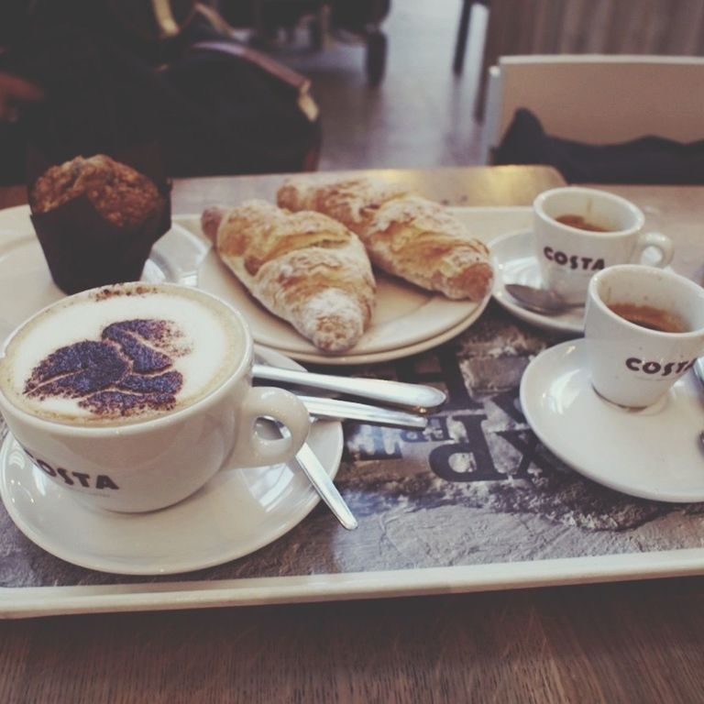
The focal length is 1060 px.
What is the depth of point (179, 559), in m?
0.49
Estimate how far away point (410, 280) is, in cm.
67.9
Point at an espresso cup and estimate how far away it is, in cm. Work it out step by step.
Pixel: (593, 243)
Opposite edges: (534, 239), (668, 237)
Size in the image = sqrt((668 - 534)**2 + (239 - 237)**2) = 134 px
Real size ~ 8.3 cm
Depth = focal length * real size / size in the image = 1060 * 8.3 / 134 = 65.7 cm
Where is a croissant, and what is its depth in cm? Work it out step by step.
Pixel: (400, 231)
Opposite edges: (291, 178), (491, 280)
Size in the image = sqrt((491 - 291)**2 + (280 - 178)**2) = 225 px
Real size ~ 14.5 cm
Depth = focal length * real size / size in the image = 1060 * 14.5 / 225 = 68.3 cm
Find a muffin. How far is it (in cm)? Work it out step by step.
Pixel: (97, 220)
Opposite edges: (37, 235), (169, 203)
Size in the image = sqrt((169 - 37)**2 + (235 - 203)**2) = 136 px
Real size ~ 8.5 cm
Depth = focal length * real size / size in the image = 1060 * 8.5 / 136 = 66.2 cm
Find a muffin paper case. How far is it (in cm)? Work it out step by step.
Pixel: (95, 235)
Opposite edges: (49, 269), (161, 170)
Size in the image = sqrt((161 - 49)**2 + (269 - 170)**2) = 149 px
Real size ~ 9.3 cm
Depth = focal length * real size / size in the image = 1060 * 9.3 / 149 = 66.2 cm
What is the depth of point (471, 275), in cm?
64.9
